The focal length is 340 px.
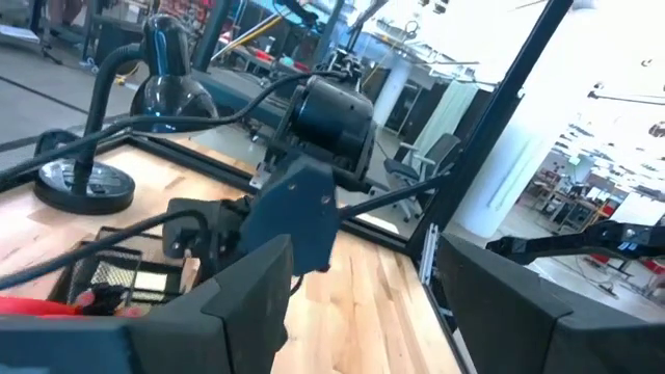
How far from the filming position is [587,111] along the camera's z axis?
421.3cm

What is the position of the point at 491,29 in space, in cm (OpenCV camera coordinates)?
(185.8, -190.8, 395.9)

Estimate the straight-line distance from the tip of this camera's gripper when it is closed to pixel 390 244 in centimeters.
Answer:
71.5

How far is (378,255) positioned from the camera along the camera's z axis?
2.466 ft

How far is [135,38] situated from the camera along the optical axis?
2.94 meters

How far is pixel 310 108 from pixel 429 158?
3144 mm

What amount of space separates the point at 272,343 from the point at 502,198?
13.206 feet

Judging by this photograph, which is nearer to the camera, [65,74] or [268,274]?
[268,274]

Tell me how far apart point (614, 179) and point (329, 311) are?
16.768 ft

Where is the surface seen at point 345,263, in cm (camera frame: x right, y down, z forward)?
(2.0, 14.3, 66.1)

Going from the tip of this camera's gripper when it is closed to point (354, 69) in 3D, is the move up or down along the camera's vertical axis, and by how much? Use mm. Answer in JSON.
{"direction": "up", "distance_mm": 115}

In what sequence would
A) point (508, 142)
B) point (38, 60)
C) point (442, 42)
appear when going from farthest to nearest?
point (442, 42)
point (508, 142)
point (38, 60)

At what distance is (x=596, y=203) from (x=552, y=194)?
50.8cm

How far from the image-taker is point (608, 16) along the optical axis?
139.89 inches

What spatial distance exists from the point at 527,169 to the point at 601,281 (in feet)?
5.95

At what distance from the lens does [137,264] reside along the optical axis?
0.39 metres

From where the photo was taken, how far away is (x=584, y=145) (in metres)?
4.30

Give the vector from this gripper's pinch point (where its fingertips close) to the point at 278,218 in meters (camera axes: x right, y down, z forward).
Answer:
(-0.045, -0.002, 0.097)

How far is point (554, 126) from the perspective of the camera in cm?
338.0

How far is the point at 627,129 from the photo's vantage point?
159.69 inches

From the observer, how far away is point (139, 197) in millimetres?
557

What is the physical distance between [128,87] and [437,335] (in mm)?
3504

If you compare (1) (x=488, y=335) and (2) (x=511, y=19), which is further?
(2) (x=511, y=19)

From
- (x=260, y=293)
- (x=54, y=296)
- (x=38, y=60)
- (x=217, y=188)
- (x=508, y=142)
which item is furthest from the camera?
(x=508, y=142)

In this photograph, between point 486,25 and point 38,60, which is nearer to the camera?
point 38,60

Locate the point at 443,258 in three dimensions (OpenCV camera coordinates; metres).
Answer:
(0.032, 0.020, 0.101)

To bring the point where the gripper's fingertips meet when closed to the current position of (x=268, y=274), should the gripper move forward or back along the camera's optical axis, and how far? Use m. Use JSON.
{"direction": "back", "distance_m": 0.031}
